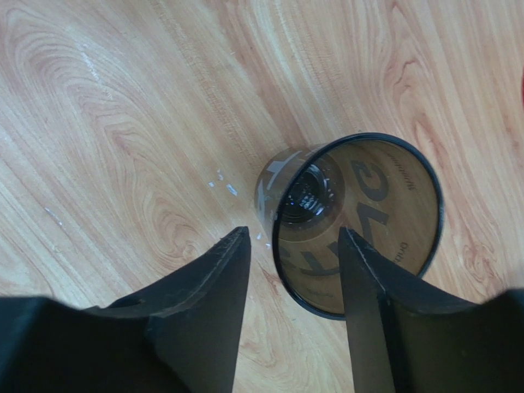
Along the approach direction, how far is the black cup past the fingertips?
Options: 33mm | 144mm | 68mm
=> 68mm
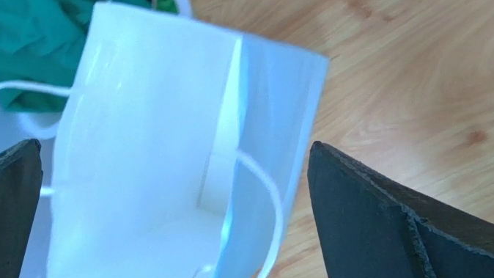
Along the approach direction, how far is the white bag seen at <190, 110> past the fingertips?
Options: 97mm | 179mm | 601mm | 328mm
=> 179mm
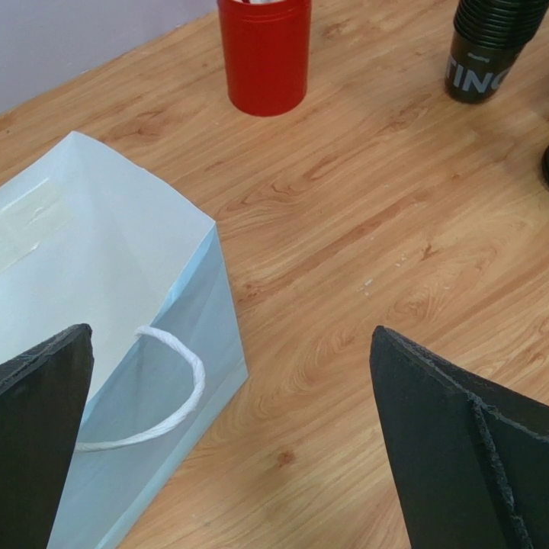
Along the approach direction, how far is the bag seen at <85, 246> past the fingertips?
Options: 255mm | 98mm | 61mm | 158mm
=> 158mm
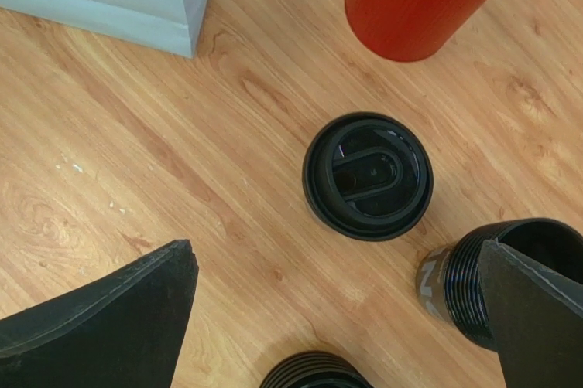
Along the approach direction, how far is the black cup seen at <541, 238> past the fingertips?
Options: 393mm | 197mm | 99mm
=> 99mm
